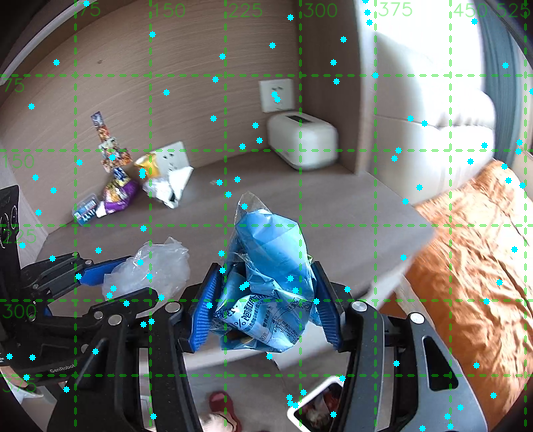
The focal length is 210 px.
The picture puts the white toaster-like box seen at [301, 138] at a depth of 37.3 cm.
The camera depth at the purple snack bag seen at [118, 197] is 40.1 cm.
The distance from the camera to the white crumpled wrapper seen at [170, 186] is 38.2 cm.
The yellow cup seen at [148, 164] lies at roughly 38.1 cm from the camera.
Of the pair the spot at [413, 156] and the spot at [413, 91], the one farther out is the spot at [413, 156].
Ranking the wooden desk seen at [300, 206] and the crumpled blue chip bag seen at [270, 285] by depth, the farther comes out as the wooden desk.
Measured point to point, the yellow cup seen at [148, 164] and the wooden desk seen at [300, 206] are 32.8 cm apart.
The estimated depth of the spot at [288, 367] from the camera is 74.3 cm.
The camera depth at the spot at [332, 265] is 24.5 cm.
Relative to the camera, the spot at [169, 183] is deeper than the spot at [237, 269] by 27.7 cm.
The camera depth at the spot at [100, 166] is 38.9 cm.
